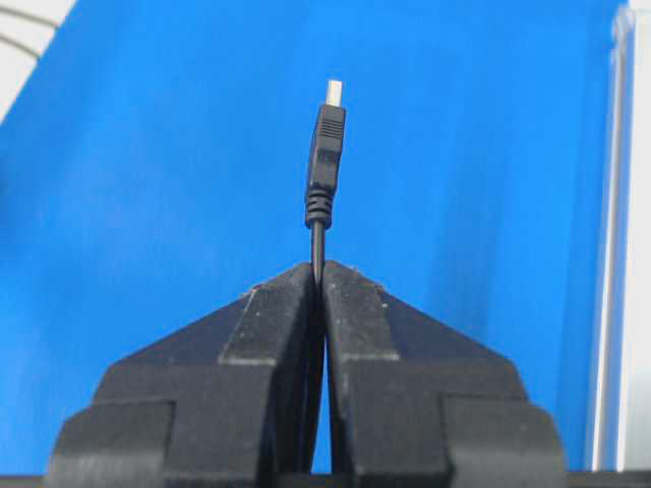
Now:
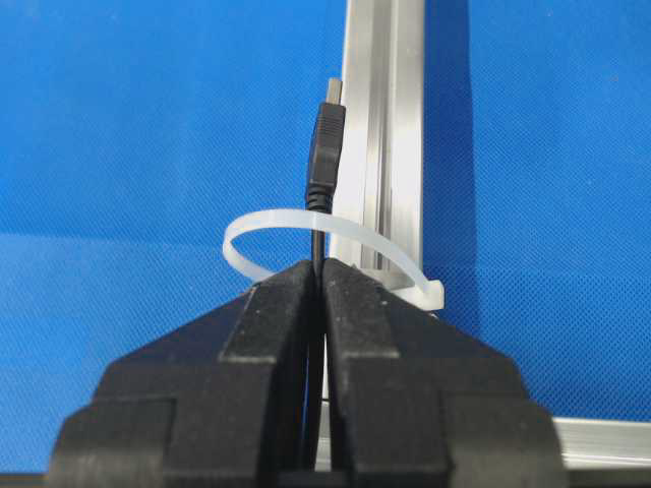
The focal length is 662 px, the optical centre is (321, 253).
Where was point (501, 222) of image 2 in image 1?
out of view
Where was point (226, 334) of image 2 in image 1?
on the gripper
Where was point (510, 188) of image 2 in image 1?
out of view
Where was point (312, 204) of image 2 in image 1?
moved
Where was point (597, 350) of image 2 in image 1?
out of view
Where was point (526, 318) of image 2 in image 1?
out of view
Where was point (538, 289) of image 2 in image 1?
out of view
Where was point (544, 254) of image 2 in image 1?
out of view
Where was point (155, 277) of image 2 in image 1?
out of view
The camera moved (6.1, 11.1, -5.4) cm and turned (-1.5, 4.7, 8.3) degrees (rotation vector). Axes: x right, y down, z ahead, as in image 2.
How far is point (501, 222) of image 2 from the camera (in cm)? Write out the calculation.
Same point in image 1: out of view, so can't triangulate
Depth by eye ≈ 24.3 cm
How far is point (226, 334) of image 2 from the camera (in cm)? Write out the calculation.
Same point in image 1: it moves with the camera, so can't triangulate
Depth by eye ≈ 9.3 cm
